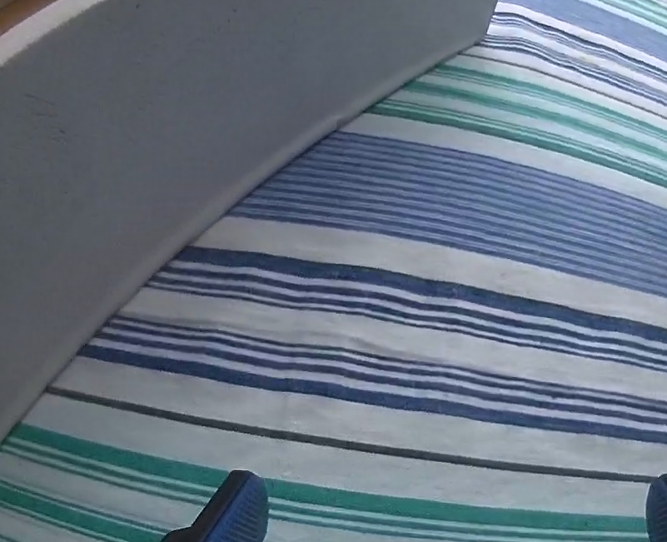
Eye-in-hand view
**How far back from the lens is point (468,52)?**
24.7 cm.

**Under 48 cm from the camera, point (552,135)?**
Yes.

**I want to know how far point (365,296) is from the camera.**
16.6 cm.

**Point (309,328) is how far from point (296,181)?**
6.2 cm.

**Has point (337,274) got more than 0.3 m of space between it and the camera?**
No.

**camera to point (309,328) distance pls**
16.0 cm.

